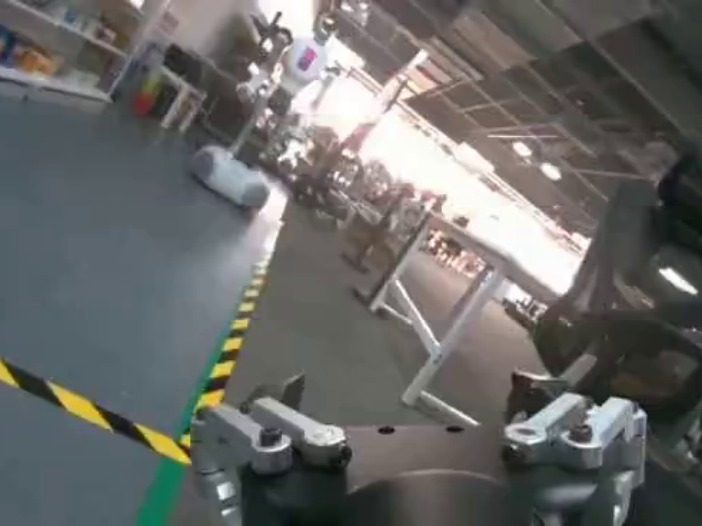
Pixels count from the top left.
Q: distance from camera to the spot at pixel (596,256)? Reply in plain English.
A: Close to 0.984 metres.
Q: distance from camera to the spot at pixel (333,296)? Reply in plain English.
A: Close to 3.086 metres.
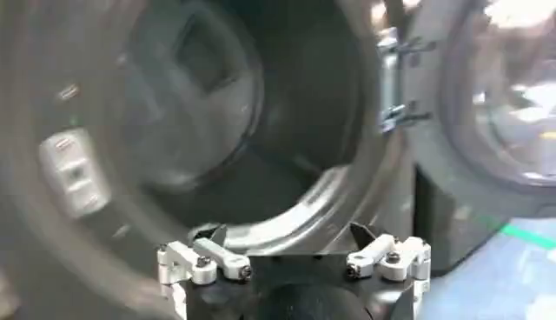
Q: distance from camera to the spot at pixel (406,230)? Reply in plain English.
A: Close to 0.653 metres.
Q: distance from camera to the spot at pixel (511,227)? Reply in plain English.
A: Close to 0.940 metres.
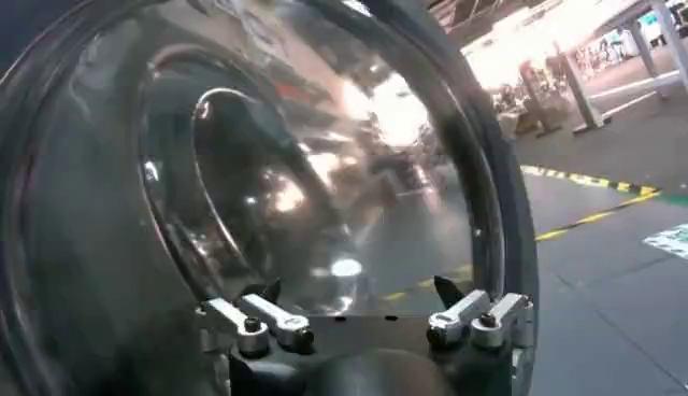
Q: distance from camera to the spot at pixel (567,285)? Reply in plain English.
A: Close to 1.080 metres.
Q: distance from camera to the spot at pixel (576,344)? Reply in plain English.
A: Close to 0.822 metres.
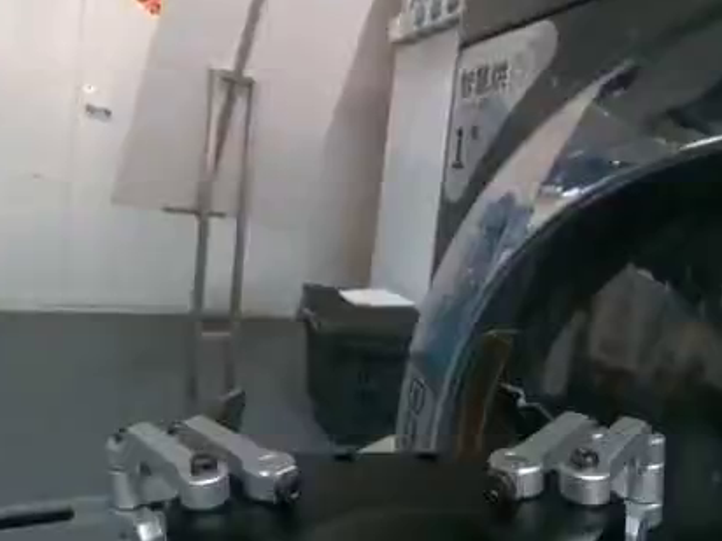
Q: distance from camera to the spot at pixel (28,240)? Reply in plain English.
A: Close to 2.862 metres.
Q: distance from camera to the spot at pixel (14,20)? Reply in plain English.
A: Close to 2.729 metres.
